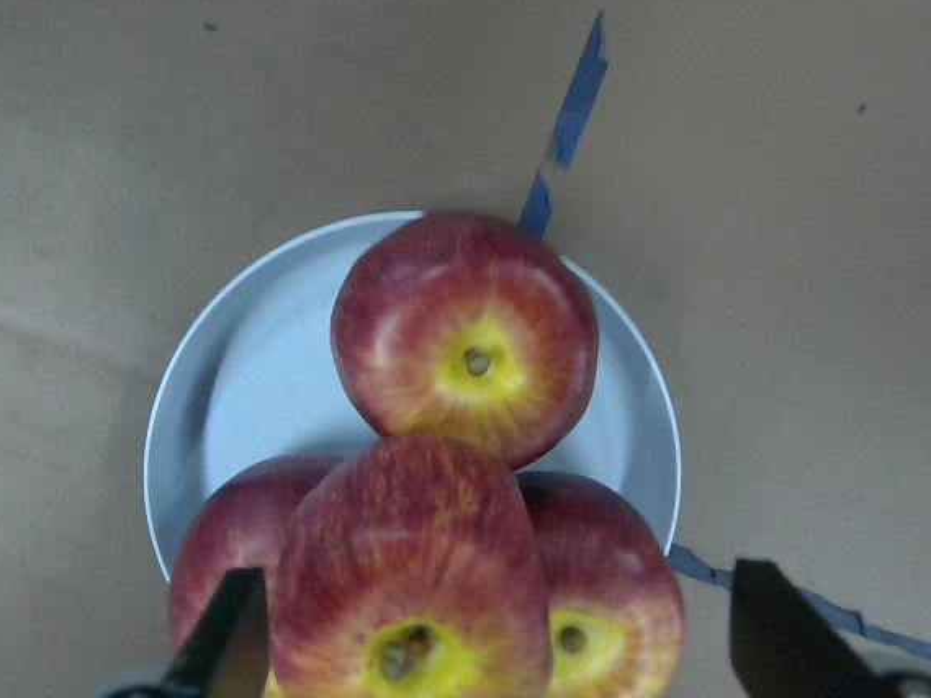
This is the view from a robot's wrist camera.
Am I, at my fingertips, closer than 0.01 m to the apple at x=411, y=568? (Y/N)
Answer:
N.
